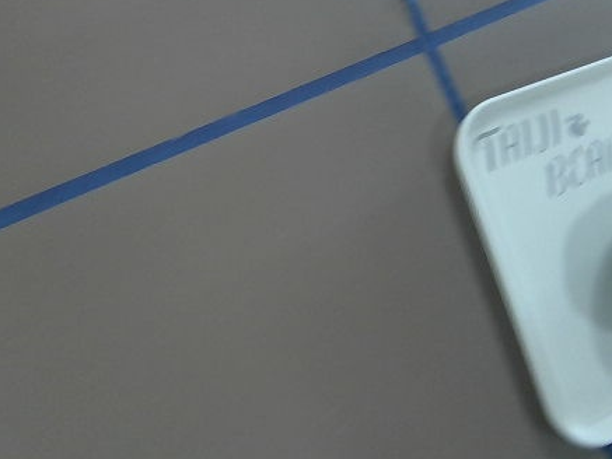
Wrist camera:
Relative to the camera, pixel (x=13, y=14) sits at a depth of 35.9 centimetres.
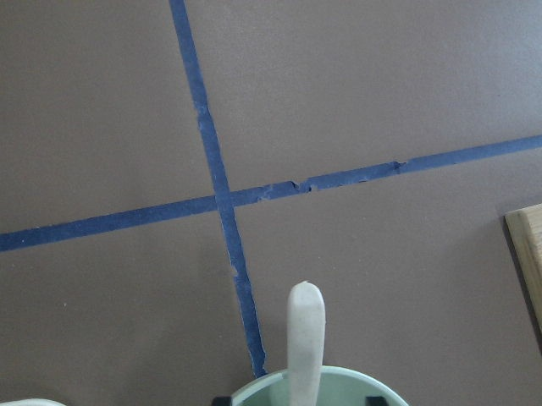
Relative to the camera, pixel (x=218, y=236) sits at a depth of 24.3 centimetres.
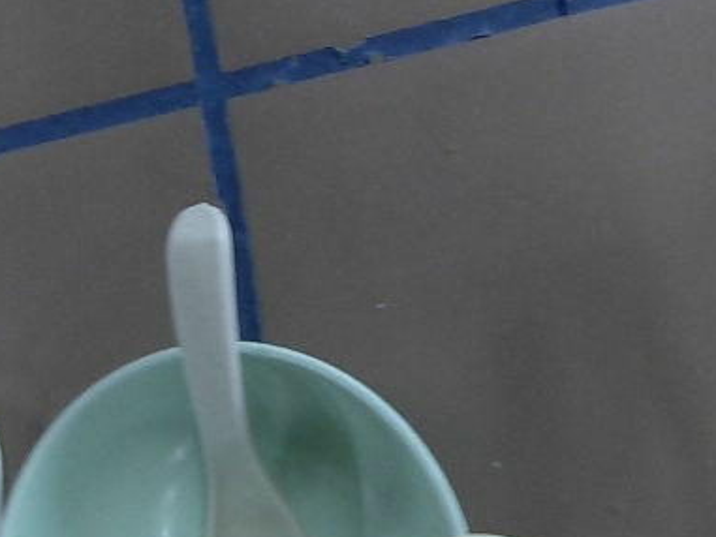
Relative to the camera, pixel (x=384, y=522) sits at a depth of 27.3 centimetres.
